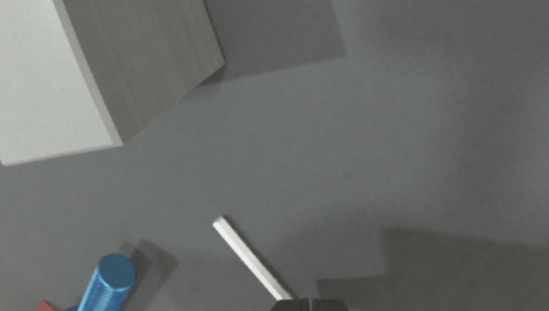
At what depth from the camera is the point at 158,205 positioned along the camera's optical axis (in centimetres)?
13.5

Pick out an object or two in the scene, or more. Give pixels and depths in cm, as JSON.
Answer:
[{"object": "block", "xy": [79, 31], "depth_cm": 7.0}]

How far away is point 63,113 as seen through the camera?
0.08 metres

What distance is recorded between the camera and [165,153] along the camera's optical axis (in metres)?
0.12

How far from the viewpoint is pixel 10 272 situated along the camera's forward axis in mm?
198

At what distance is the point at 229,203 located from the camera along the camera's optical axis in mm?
124

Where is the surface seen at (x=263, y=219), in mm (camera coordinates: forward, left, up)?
(122, 3, -15)

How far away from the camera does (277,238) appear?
0.12 meters

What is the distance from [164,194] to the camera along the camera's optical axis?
0.13 meters

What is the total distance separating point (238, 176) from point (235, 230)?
0.02m

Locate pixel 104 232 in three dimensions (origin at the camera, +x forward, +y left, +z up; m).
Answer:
(0.152, 0.052, -0.023)

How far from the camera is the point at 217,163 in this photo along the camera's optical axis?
119 mm
